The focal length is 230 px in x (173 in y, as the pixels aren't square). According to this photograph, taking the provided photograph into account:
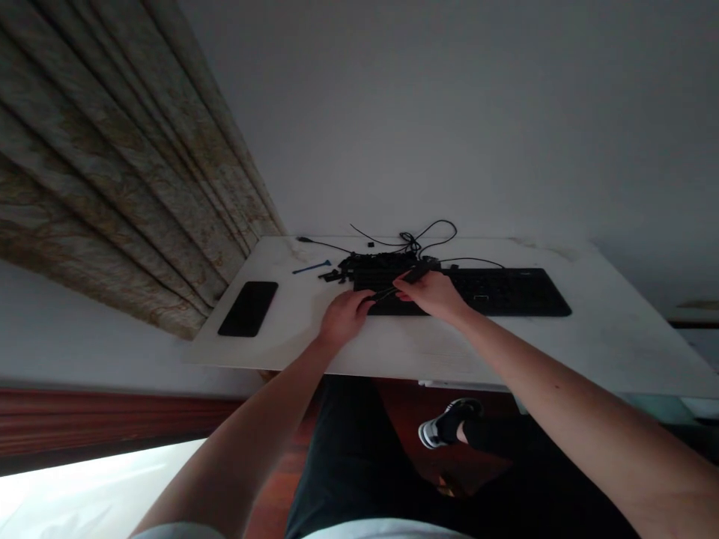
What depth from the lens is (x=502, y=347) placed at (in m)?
0.27

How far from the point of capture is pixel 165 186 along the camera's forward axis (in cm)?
32.1

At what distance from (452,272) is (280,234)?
47.4 centimetres

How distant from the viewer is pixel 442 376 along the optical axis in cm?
40.2

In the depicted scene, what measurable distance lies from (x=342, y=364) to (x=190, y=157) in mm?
521

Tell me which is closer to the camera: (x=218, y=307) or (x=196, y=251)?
(x=196, y=251)

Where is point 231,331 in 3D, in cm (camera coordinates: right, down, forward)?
(-24.7, 16.0, 45.4)

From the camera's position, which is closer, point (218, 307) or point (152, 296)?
point (152, 296)

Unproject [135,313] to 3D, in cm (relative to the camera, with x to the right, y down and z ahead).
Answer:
(-34.7, 8.9, 36.1)

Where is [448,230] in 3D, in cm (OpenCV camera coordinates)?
(23.1, -13.6, 60.8)

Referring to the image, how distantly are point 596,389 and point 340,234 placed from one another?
0.58 metres

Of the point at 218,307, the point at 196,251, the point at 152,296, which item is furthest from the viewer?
the point at 218,307

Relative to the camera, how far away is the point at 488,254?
0.56 metres

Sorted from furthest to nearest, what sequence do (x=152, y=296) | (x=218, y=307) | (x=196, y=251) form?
(x=218, y=307)
(x=196, y=251)
(x=152, y=296)

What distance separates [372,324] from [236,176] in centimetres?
48.0

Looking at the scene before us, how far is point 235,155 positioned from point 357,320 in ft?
1.52

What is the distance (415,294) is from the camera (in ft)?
1.19

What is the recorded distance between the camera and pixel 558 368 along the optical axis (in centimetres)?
24.8

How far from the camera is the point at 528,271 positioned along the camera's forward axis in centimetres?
51.5

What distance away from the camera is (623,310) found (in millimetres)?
434

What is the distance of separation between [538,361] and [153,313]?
0.56 metres

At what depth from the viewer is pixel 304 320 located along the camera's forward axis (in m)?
0.48

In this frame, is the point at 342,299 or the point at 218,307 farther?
the point at 218,307
